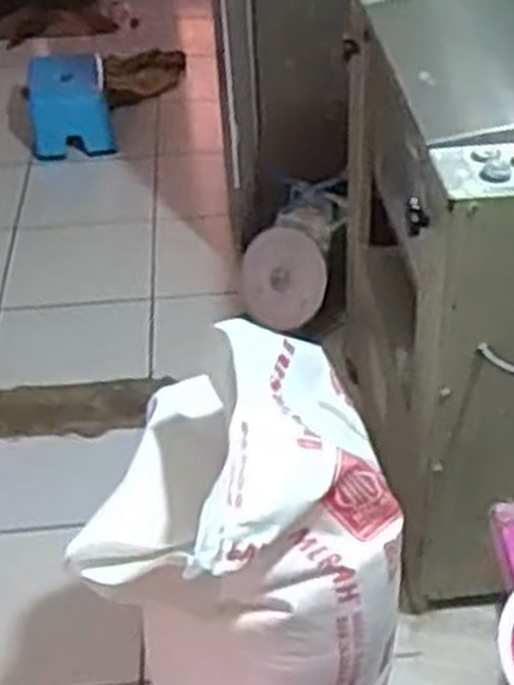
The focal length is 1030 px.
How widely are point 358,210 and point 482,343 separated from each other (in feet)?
1.867

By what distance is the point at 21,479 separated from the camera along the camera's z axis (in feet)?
5.658

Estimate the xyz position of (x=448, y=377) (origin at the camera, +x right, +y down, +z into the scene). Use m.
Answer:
(0.221, 0.041, 1.165)

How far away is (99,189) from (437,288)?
141.7 centimetres

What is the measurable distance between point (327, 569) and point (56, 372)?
105.4cm

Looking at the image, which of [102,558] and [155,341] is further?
[155,341]

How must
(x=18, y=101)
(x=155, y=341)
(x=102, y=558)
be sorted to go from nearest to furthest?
(x=102, y=558) < (x=155, y=341) < (x=18, y=101)

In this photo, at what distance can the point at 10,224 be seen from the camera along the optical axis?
2.311 metres

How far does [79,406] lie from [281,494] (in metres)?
0.938

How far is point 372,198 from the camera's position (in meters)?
1.616

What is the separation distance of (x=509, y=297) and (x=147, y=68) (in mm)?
1946

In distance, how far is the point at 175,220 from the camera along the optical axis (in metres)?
2.308

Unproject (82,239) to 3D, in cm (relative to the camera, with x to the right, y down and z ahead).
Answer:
(-37.7, -22.1, 229.8)

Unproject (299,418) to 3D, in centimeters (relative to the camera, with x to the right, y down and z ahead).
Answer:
(4.4, 7.9, 105.9)

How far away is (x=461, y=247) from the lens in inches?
41.26

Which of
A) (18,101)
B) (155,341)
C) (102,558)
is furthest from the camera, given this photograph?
(18,101)

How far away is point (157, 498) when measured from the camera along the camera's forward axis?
105.2 centimetres

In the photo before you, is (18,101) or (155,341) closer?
(155,341)

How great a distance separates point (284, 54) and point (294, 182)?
0.738 ft

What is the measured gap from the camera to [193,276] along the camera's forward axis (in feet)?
7.156

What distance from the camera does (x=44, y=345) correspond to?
6.513ft

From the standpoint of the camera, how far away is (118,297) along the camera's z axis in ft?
7.038
